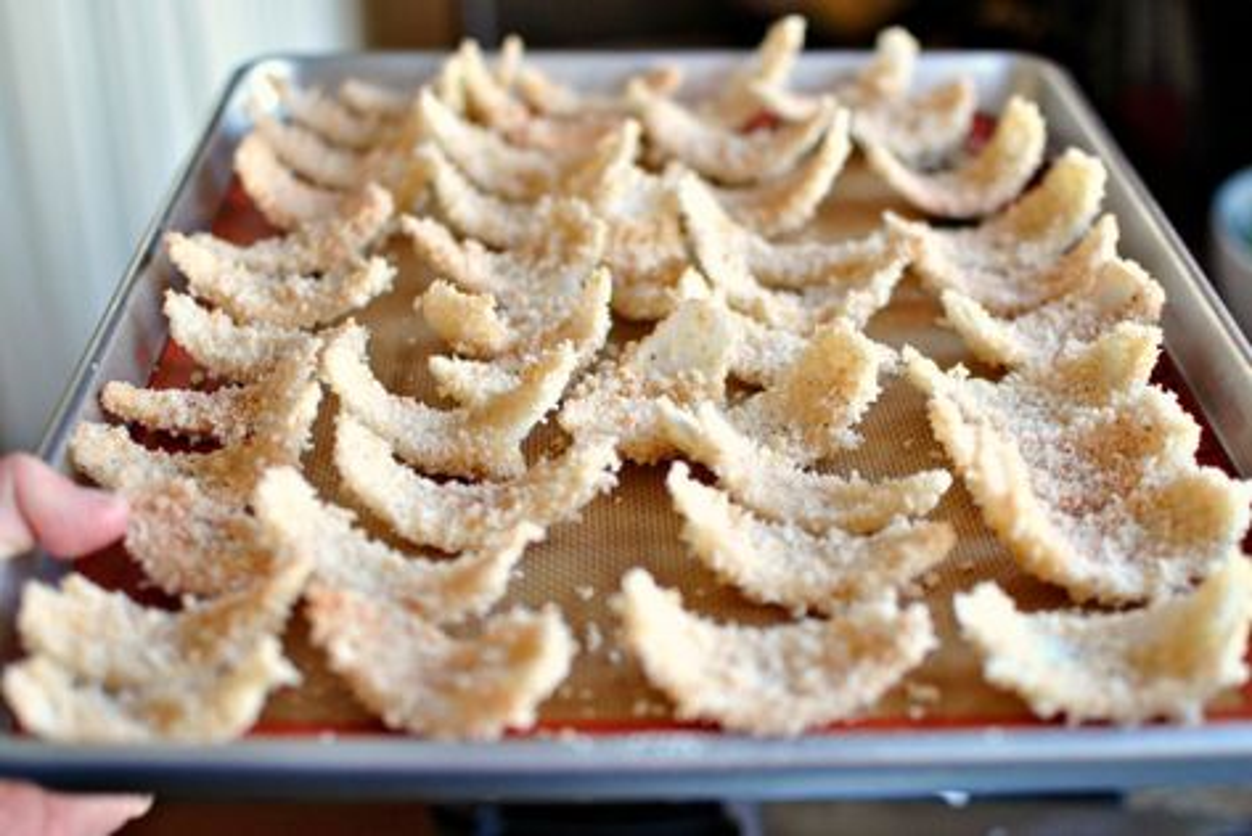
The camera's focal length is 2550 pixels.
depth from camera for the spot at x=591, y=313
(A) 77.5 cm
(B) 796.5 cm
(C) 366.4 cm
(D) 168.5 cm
A
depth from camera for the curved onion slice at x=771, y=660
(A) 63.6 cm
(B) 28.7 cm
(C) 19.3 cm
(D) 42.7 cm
A
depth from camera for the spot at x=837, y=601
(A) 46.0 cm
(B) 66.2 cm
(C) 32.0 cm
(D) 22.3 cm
B
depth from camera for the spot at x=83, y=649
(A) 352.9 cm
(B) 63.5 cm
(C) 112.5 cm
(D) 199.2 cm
B
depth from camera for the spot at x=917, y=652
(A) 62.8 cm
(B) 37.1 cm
A
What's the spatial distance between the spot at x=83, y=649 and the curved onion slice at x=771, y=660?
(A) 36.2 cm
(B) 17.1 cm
B
